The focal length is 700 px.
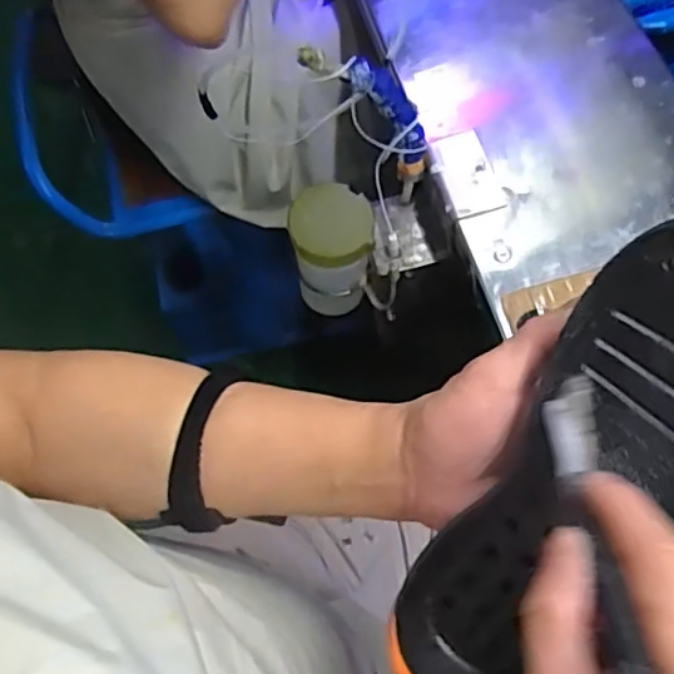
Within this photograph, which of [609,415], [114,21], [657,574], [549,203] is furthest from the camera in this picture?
[114,21]

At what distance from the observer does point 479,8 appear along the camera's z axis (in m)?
0.68

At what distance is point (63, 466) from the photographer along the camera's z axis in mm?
394

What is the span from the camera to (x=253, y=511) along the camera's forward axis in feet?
1.30

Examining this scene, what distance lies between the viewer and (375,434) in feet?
1.20

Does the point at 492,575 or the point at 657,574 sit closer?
the point at 657,574

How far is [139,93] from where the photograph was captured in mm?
820

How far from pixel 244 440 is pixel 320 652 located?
13.2 cm

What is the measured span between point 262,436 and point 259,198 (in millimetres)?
581

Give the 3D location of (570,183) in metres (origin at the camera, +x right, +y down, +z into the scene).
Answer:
(0.203, -0.132, 0.592)

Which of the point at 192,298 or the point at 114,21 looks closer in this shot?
the point at 114,21

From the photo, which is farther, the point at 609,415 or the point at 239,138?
the point at 239,138

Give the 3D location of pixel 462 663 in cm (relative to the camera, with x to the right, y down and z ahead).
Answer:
(5.8, 14.9, 31.9)

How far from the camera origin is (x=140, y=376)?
40.8cm

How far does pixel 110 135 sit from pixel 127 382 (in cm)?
59.0

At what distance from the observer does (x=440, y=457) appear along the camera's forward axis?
34.2 centimetres

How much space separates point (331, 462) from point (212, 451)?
0.213 ft

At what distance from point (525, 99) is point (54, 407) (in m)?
0.49

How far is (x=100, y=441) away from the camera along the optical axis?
1.289 ft

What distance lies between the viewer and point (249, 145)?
84.9 cm

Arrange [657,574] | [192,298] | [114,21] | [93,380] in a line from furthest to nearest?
1. [192,298]
2. [114,21]
3. [93,380]
4. [657,574]

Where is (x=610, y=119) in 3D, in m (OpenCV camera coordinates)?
(0.249, -0.197, 0.620)

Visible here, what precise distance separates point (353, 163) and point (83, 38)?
0.35 m
